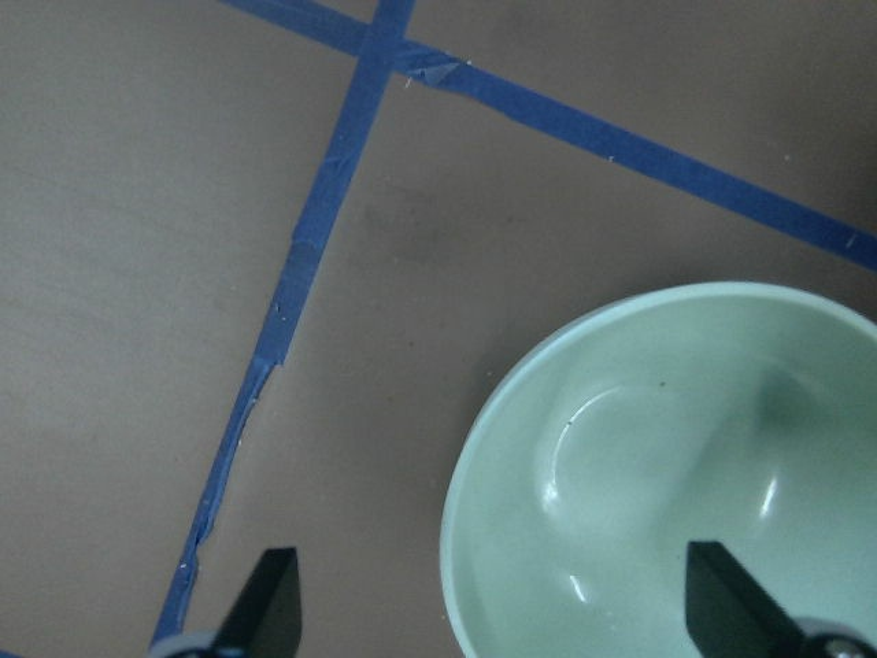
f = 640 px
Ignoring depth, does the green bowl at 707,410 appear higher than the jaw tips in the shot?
yes

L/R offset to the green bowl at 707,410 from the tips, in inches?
2.9 to the right

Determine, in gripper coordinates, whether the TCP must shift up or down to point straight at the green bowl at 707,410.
up

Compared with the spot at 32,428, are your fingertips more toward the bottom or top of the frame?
bottom

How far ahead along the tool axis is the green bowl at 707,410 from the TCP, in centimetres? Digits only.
4.8

